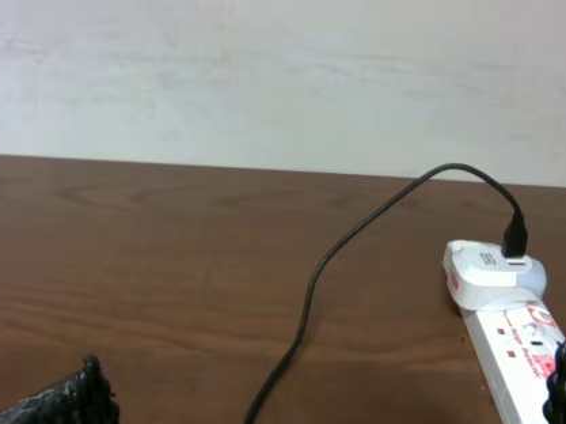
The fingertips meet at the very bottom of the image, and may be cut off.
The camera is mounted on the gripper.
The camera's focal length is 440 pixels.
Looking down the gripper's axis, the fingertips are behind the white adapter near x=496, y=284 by 0.218 meters.
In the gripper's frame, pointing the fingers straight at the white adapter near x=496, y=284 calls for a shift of 0.130 meters right and 0.095 meters down.
